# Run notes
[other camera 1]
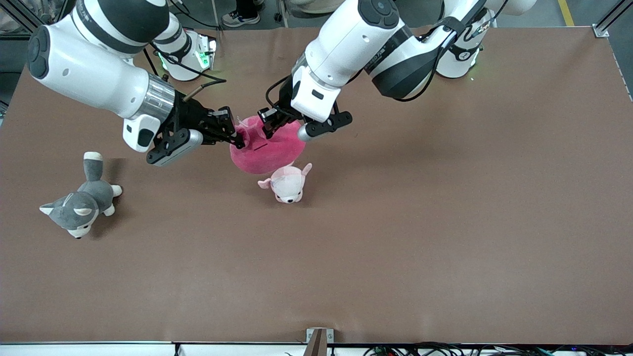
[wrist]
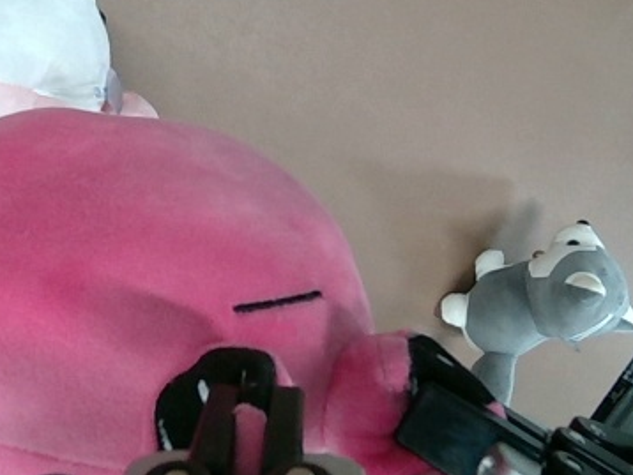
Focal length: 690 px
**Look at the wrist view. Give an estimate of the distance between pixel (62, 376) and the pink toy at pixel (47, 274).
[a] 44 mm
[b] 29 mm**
b

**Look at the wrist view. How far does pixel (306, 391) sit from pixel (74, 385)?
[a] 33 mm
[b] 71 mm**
b

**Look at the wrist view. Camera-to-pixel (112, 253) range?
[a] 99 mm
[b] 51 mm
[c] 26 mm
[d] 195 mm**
d

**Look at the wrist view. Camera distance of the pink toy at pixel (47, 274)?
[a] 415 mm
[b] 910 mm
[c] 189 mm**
c

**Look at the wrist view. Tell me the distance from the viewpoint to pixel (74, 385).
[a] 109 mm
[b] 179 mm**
b

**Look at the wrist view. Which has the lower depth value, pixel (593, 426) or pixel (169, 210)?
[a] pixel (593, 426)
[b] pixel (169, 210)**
b

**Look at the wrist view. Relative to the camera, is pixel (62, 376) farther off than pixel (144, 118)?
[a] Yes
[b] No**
b

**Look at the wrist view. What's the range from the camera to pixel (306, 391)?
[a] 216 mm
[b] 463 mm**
a

